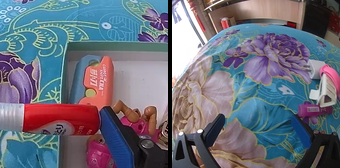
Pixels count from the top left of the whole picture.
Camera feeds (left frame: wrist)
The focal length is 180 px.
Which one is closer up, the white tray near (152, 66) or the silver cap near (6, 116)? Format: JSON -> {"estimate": "silver cap"}
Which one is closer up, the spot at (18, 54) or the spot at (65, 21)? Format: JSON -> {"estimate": "spot at (18, 54)"}
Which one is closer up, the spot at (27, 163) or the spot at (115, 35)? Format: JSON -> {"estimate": "spot at (27, 163)"}
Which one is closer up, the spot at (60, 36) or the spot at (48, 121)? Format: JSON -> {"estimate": "spot at (48, 121)"}
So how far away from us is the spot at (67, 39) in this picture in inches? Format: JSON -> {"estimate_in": 9.2}
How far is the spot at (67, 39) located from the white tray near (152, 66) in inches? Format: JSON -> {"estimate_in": 4.8}
